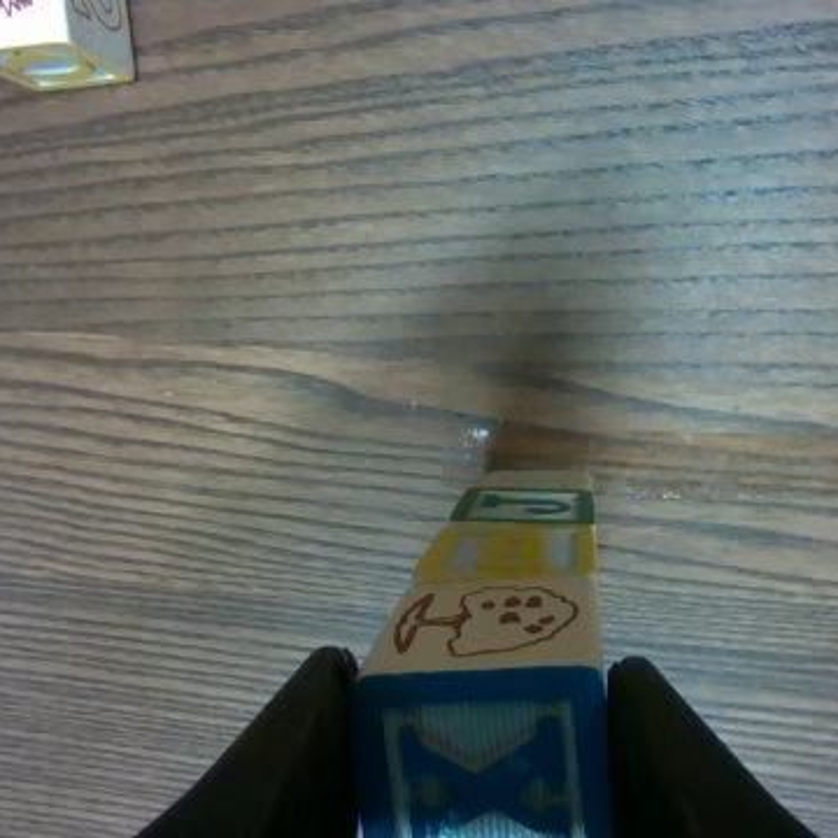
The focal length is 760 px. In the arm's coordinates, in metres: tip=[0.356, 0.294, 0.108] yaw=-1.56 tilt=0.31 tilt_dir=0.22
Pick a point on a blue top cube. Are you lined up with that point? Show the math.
Blue top cube: pixel (480, 776)
Going straight down, the gripper lands at: (505, 692)
Error right in the image ≈ -0.001 m
Error up in the image ≈ 0.001 m
Image right, in the arm's axes = (cos(yaw), sin(yaw)) = (cos(-1.56), sin(-1.56)) = (0.011, -1.000)
Image up, in the arm's axes = (-sin(yaw), cos(yaw)) = (1.000, 0.011)
Move = error right × image right + error up × image up = -0.001 × (0.011, -1.000) + 0.001 × (1.000, 0.011) = (0.001, 0.001) m
New position = tip + move = (0.356, 0.294) + (0.001, 0.001) = (0.357, 0.295) m
Length of the move = √(0.001² + 0.001²) = 0.001 m
Lined up (within 0.02 m)? 0.001 < 0.02, so yes
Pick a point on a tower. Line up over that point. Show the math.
Tower: pixel (496, 615)
Going straight down, the gripper lands at: (505, 692)
Error right in the image ≈ -0.001 m
Error up in the image ≈ 0.010 m
Image right, in the arm's axes = (cos(yaw), sin(yaw)) = (cos(-1.56), sin(-1.56)) = (0.011, -1.000)
Image up, in the arm's axes = (-sin(yaw), cos(yaw)) = (1.000, 0.011)
Move = error right × image right + error up × image up = -0.001 × (0.011, -1.000) + 0.010 × (1.000, 0.011) = (0.010, 0.001) m
New position = tip + move = (0.356, 0.294) + (0.010, 0.001) = (0.366, 0.295) m
Length of the move = √(0.010² + 0.001²) = 0.010 m
Lined up before the move (within 0.02 m)? 0.010 < 0.02, so yes
